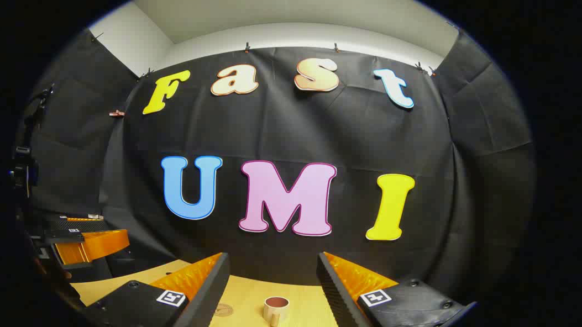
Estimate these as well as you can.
For this image, determine the depth of the coaster at (223, 309). [mm] A rough figure will do.

around 376 mm

For this photo, is the spot at (268, 65) or the beige cup at (275, 309) closer to the camera?

the beige cup at (275, 309)

Range to the spot at (136, 251) in mm? A rough figure will do.

around 586 mm

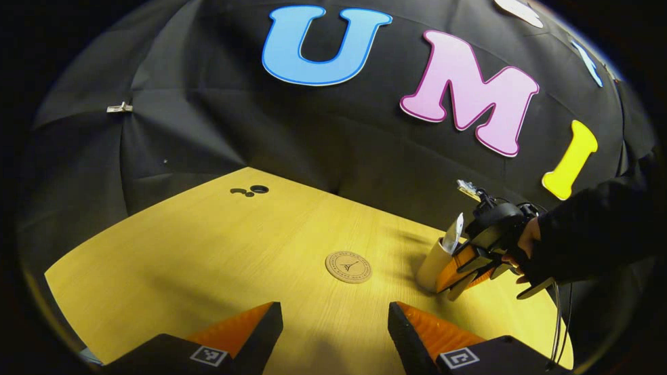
For this image, determine the depth of the spot at (510, 124). [mm] A rough figure will do.

around 415 mm

For this photo, is the spot at (190, 245) or the spot at (236, 215) closer to the camera?

the spot at (190, 245)

Range to the coaster at (348, 266) in mm? A rough figure will do.

around 374 mm

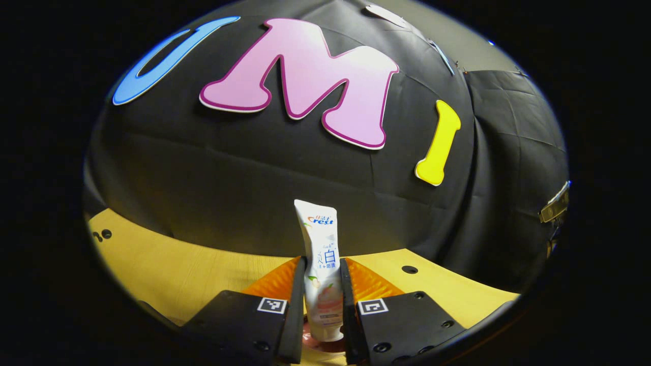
For this image, determine the depth of the toothpaste at (322, 265). [mm] A rough figure will do.

around 117 mm

For this photo, is the spot at (386, 183) or the spot at (254, 181) closer to the camera?

the spot at (254, 181)

Range to the spot at (412, 172) in mm? A rough figure will do.

around 368 mm

